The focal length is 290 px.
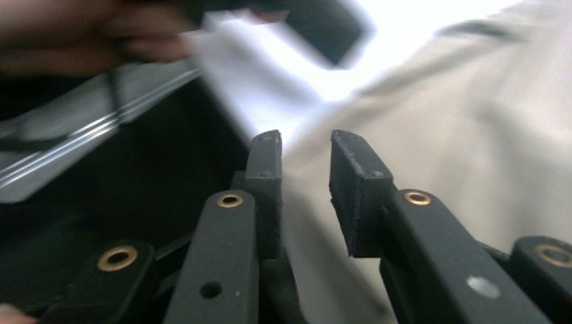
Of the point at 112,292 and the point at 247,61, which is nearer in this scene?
the point at 112,292

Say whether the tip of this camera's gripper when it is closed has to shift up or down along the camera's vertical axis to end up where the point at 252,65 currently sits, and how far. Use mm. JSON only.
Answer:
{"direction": "up", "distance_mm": 74}

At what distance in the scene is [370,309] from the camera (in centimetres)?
11.8

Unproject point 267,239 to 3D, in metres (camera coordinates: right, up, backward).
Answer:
(-0.005, -0.021, -0.079)

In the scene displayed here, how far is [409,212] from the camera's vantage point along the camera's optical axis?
6.6cm

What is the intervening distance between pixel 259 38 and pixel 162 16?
0.09 metres

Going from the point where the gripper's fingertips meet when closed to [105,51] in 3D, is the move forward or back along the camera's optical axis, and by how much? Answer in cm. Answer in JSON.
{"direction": "forward", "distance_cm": 4.3}

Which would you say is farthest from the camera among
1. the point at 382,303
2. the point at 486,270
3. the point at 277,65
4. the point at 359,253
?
the point at 277,65

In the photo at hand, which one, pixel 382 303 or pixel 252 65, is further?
pixel 252 65

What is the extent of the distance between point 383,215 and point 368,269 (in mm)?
63

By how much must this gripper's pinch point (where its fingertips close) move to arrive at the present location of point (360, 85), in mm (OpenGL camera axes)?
(38, 54, -72)

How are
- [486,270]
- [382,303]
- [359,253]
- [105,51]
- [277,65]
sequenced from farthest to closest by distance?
[277,65]
[105,51]
[382,303]
[359,253]
[486,270]

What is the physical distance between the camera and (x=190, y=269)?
0.170 feet

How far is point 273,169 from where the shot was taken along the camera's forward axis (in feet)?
0.27

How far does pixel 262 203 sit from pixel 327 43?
0.09 metres

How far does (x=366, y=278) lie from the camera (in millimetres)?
125

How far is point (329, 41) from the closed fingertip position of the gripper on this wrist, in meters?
0.07

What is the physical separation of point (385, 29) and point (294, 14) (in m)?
0.11

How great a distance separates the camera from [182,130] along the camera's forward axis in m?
0.28

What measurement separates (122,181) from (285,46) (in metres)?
0.18

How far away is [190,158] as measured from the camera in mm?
264

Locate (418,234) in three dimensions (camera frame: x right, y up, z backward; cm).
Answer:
(2.7, -1.5, -5.9)

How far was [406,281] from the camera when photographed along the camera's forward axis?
0.211ft

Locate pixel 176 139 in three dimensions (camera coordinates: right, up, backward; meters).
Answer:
(-0.104, 0.021, -0.279)

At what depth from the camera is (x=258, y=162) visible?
0.09m

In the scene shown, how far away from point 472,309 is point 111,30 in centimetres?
17.2

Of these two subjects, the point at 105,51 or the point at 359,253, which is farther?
the point at 105,51
